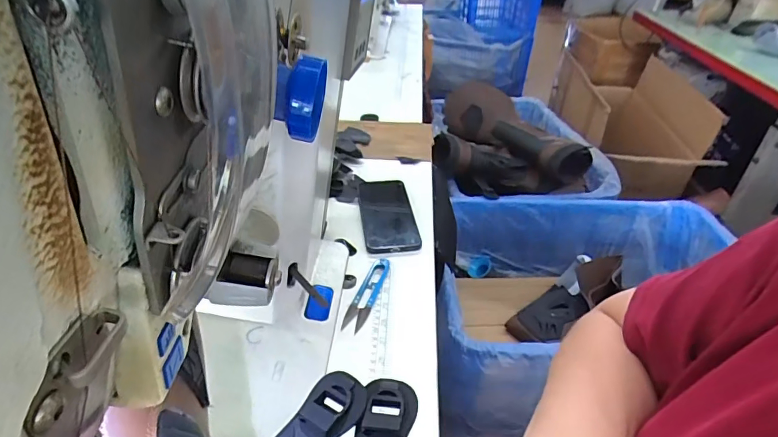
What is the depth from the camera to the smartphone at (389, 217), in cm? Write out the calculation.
Edges: (388, 180), (388, 253)
Actual size parallel to the image plane ≈ 11.0 cm
Size in the image = 253 − 180 = 73 px
Focal length ≈ 450 px
Depth = focal length × actual size ÷ size in the image = 450 × 11.0 ÷ 73 = 67.8 cm
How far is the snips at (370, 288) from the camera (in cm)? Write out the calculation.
Edges: (381, 258), (343, 329)
Actual size parallel to the image plane ≈ 10.0 cm
Size in the image = √((381 − 343)² + (329 − 258)²) = 81 px
Depth = focal length × actual size ÷ size in the image = 450 × 10.0 ÷ 81 = 55.6 cm
